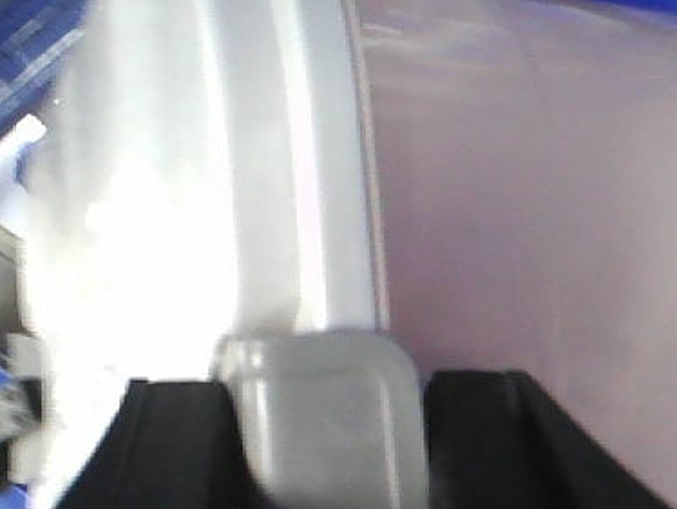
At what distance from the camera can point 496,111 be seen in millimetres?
157

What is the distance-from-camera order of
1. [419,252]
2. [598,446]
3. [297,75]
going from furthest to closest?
[419,252] → [297,75] → [598,446]

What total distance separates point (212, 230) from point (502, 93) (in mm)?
66

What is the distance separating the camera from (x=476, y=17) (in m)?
0.171

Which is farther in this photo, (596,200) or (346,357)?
(596,200)

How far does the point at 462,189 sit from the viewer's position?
14.9 cm

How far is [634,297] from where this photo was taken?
164 mm

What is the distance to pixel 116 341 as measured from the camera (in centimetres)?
17.1

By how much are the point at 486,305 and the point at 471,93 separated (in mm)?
37

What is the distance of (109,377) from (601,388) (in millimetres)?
93

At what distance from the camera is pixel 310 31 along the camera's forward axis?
119mm

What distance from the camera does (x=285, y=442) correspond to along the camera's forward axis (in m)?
0.101

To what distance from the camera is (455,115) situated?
0.500 feet

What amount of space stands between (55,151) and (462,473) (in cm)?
16.6

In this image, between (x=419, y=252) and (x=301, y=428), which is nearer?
(x=301, y=428)

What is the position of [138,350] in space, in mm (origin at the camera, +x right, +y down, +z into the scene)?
(-35, 16, 156)

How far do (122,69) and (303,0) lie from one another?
0.164 feet

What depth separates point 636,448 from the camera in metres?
0.160

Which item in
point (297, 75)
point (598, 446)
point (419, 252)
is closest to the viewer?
point (598, 446)

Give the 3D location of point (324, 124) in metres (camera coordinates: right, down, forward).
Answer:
(-0.002, -0.017, 0.115)

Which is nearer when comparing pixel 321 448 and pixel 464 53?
pixel 321 448

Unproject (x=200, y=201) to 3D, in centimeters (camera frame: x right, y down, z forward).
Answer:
(-1.9, -0.7, 12.5)

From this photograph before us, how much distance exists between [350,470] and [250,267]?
0.097 feet
